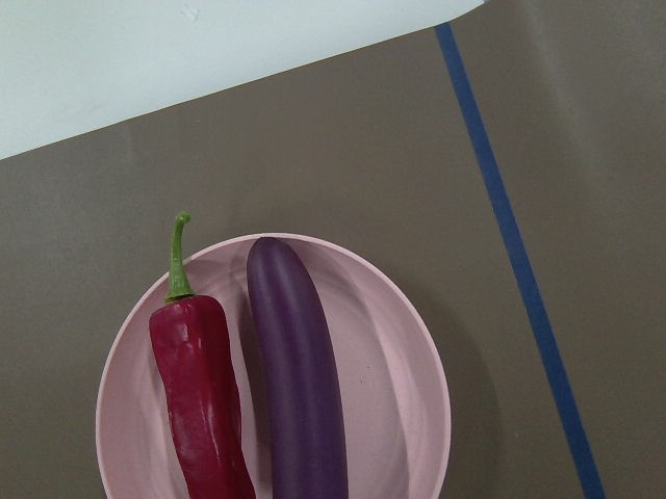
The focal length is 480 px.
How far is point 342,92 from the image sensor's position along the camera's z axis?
1.080ft

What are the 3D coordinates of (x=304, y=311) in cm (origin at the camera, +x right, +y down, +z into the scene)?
(-1.5, 3.2, 25.9)

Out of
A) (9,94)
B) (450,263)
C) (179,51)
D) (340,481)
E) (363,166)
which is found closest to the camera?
(340,481)

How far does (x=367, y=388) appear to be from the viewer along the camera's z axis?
27.8cm

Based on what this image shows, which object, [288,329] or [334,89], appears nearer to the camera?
[288,329]

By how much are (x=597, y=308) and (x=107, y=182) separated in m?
0.331

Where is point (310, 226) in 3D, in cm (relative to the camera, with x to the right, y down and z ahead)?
(-1.5, -1.7, 31.3)

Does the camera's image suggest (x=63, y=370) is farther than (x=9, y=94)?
No

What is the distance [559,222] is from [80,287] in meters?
0.315

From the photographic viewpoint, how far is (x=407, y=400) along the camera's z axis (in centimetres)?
27.0

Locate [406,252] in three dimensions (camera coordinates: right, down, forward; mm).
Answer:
(45, 0, 297)

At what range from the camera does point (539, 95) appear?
0.990 ft

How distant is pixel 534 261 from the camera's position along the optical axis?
0.281 meters

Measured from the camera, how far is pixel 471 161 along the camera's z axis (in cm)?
30.1

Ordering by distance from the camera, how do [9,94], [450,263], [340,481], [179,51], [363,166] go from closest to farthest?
[340,481]
[450,263]
[363,166]
[179,51]
[9,94]

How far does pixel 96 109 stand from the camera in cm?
47.7

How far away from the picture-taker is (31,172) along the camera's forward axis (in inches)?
14.32

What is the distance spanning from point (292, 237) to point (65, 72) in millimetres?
374

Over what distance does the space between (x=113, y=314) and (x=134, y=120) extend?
0.466 ft

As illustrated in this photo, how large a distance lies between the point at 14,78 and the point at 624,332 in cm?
59.6

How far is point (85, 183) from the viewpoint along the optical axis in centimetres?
35.2

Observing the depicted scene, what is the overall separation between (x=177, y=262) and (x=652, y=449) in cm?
27.8

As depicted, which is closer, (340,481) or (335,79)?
(340,481)
